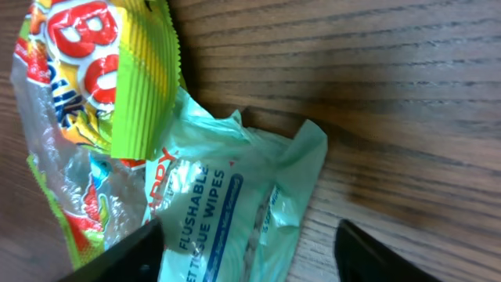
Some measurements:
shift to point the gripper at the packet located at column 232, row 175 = Left by 0.6 cm, up by 1.8 cm.
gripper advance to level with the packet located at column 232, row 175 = 1.1 cm.
